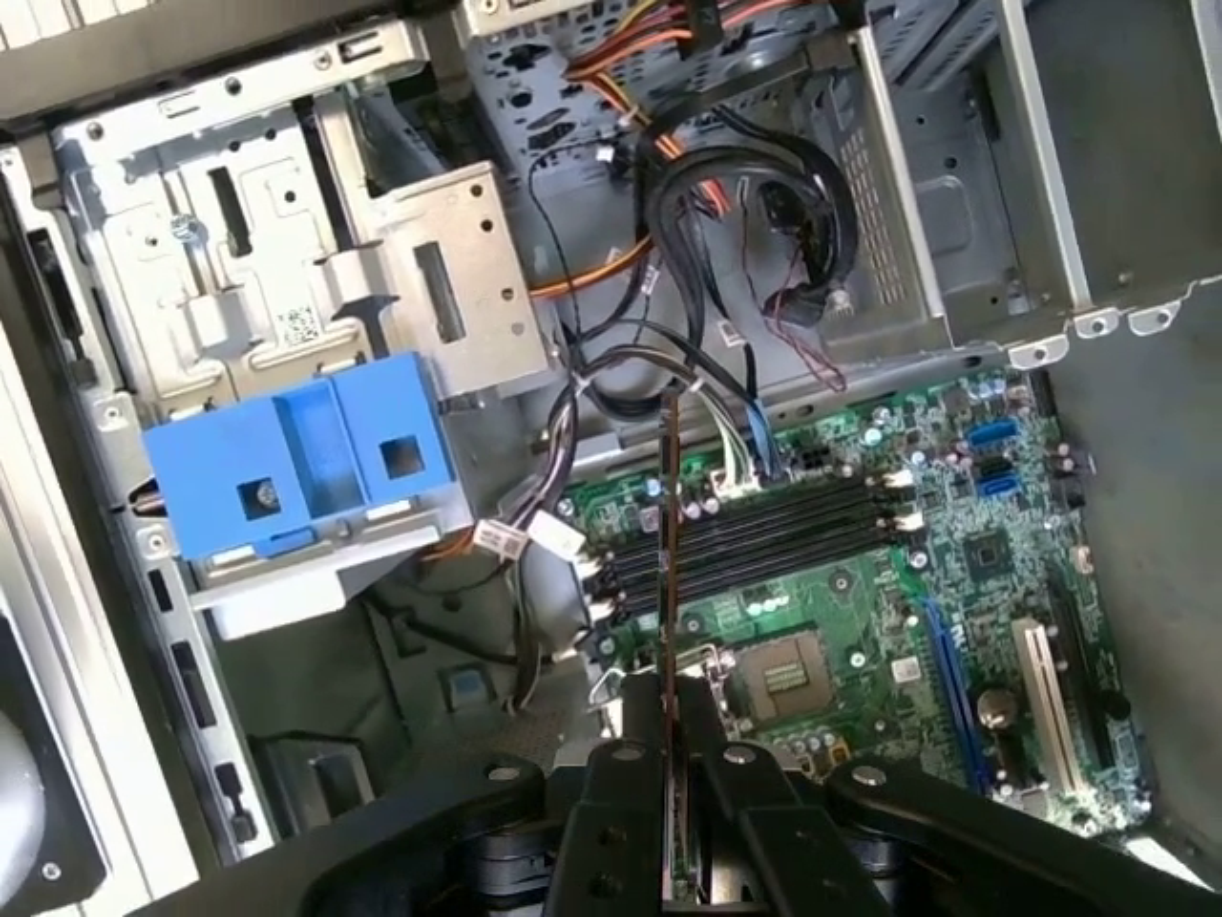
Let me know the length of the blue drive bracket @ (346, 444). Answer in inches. 3.2 in, roughly.
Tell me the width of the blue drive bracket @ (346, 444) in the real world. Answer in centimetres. I'd estimate 3.9 cm.
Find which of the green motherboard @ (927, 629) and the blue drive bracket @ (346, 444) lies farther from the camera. The green motherboard sits farther back.
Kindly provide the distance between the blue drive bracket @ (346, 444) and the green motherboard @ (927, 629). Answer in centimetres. About 29.0 cm, straight-line.
